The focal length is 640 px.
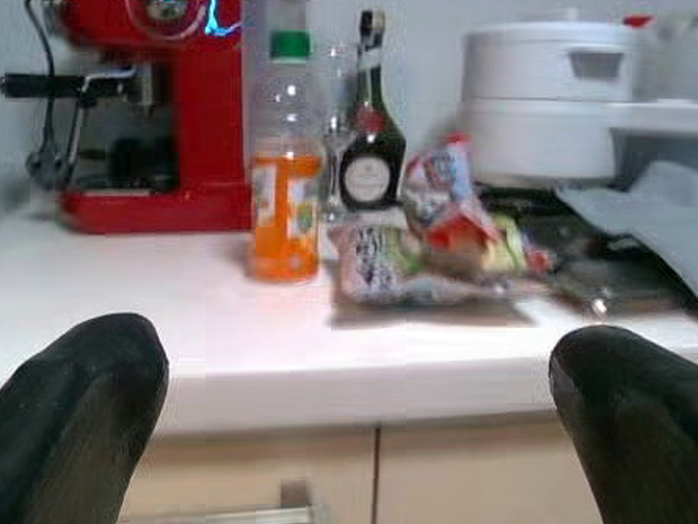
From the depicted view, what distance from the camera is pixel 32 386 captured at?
68mm

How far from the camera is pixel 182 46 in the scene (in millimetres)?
606

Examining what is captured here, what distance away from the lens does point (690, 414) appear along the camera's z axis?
0.072 metres

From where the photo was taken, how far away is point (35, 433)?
0.204 feet

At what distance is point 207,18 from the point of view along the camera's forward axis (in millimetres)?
605

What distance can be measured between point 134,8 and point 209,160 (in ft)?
0.510

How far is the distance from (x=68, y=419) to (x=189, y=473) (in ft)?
0.997

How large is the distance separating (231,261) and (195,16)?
245 millimetres

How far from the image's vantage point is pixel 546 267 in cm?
44.6

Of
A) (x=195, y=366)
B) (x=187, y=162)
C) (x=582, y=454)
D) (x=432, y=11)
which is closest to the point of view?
(x=582, y=454)

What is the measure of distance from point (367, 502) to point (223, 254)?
0.844 ft

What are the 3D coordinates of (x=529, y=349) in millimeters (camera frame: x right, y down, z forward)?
(103, 50, 373)

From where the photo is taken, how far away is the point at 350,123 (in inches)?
30.52

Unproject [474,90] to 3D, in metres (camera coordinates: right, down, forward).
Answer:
(0.139, -0.192, 0.728)

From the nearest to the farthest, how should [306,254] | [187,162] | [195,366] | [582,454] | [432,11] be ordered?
1. [582,454]
2. [195,366]
3. [306,254]
4. [187,162]
5. [432,11]

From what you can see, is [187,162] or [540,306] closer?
[540,306]

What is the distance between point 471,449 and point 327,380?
109 millimetres

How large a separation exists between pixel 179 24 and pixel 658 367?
0.601 m

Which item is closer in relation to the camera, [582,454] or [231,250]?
[582,454]

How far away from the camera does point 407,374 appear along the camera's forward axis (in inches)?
13.91

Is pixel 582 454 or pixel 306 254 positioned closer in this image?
pixel 582 454

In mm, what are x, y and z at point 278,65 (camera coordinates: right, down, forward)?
(-51, -140, 454)

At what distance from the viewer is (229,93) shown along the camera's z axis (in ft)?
2.064
